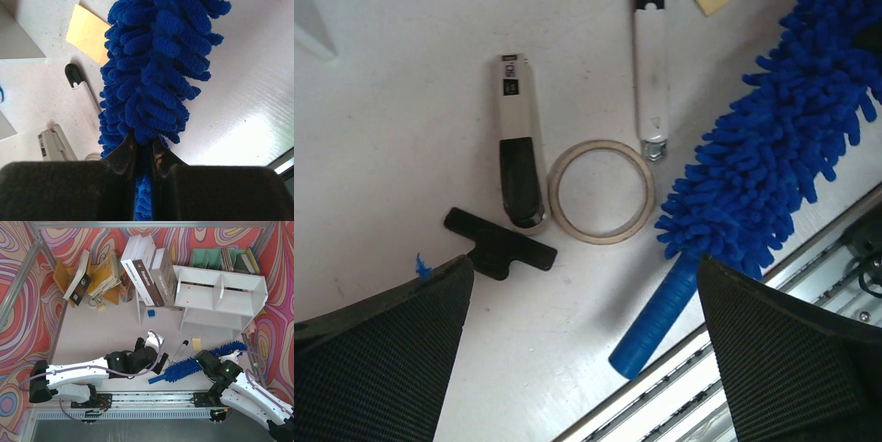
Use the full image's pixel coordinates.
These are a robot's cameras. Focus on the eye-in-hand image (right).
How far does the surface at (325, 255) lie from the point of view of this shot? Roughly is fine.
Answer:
12 inches
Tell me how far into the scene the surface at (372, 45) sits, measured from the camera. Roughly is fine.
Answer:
13 inches
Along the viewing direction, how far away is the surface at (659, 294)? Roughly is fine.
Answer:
10 inches
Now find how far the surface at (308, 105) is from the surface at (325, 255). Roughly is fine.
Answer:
5 inches
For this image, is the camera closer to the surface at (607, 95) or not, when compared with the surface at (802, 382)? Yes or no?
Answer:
no
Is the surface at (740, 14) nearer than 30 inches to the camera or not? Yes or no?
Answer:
yes
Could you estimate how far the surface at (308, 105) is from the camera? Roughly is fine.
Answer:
13 inches
